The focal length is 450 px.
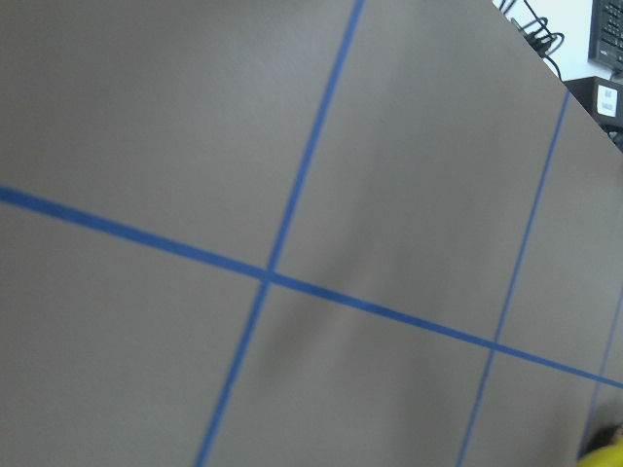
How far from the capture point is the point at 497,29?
21.97 inches

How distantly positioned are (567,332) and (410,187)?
467mm

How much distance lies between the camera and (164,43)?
331 millimetres

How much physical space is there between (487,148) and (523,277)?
210mm

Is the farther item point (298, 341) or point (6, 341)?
point (298, 341)

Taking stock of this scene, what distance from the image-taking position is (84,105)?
1.001ft

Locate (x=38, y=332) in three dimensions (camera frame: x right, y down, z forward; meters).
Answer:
(-0.184, 0.065, 0.304)

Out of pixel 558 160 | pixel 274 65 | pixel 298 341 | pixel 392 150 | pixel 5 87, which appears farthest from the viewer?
pixel 558 160

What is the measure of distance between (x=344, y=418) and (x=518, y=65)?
1.616 feet

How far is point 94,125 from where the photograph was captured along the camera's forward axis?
310mm

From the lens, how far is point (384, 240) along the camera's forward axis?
48.5 centimetres

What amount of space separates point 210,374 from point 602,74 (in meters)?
1.03

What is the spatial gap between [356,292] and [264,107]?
0.21 m

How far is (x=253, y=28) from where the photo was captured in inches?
14.60

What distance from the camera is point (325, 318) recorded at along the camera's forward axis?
449 millimetres

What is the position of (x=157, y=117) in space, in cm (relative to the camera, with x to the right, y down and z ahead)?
(-11.4, -8.7, 33.4)

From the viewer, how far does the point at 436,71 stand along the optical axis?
503 mm

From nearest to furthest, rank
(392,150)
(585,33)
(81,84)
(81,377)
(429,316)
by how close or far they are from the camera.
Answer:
(81,84) → (81,377) → (392,150) → (429,316) → (585,33)

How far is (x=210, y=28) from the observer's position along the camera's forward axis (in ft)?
1.15

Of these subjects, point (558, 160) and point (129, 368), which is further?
point (558, 160)

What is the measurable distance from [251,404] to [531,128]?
0.52 m

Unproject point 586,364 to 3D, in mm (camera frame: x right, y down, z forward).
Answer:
(501, 235, 821)

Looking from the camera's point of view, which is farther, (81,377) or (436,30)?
(436,30)
